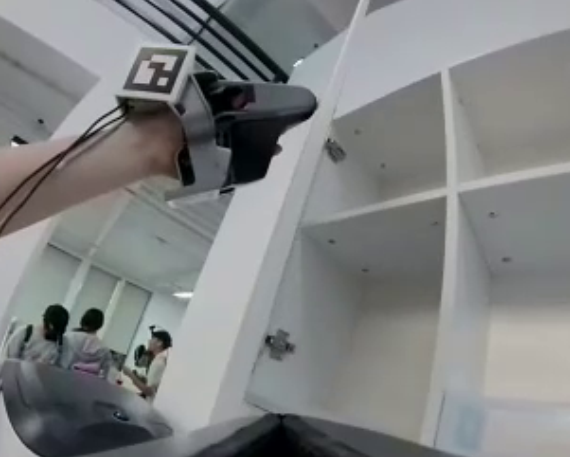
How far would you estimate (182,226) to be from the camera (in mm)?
3089

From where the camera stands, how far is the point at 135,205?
2947 mm

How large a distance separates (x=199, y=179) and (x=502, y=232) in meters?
0.406

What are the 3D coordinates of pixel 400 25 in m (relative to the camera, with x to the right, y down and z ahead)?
(0.624, -1.145, 1.396)

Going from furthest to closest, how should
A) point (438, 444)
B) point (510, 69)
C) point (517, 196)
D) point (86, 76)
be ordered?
point (86, 76) > point (510, 69) > point (517, 196) > point (438, 444)

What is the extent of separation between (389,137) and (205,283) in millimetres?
1118

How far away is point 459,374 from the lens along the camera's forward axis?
255 mm

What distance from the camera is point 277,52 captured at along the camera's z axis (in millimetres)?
3355

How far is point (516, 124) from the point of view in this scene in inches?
19.84

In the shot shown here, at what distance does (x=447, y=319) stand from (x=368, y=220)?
22.0cm

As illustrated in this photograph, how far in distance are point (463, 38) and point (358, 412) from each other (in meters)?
1.316

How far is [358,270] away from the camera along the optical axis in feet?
1.981

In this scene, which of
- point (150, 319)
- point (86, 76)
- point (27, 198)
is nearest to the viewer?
point (27, 198)

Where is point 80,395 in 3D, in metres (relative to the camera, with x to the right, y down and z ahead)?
(-0.563, 0.431, 0.598)

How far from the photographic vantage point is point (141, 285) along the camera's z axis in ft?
18.028

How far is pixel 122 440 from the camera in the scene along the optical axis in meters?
0.518

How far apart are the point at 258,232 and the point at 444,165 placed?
0.818 meters

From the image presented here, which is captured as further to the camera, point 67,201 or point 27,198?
point 67,201

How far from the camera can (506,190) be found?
296 millimetres

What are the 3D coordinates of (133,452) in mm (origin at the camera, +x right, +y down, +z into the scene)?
(-44, 62, 61)

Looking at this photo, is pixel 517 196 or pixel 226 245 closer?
pixel 517 196

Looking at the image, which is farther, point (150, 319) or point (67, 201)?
point (150, 319)

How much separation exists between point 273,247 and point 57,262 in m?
5.875
